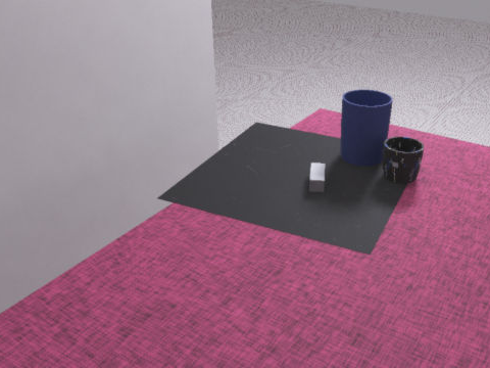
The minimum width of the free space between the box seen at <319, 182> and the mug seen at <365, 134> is 7.1 centimetres.
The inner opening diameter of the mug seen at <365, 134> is 8.9 centimetres.
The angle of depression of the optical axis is 29 degrees.
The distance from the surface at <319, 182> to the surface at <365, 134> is 14.6 centimetres.
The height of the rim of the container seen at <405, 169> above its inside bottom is 6.0 centimetres.
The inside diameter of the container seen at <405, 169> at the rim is 6.6 centimetres.
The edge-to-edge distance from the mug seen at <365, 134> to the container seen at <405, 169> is 2.0 centimetres.
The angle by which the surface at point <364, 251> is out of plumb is 89 degrees.
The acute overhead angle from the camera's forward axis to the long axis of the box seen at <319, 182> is 9 degrees.
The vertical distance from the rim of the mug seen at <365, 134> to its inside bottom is 12.1 centimetres.
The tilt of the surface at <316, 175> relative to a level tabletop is 1 degree.
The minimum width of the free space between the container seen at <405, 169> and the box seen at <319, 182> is 10.9 centimetres.
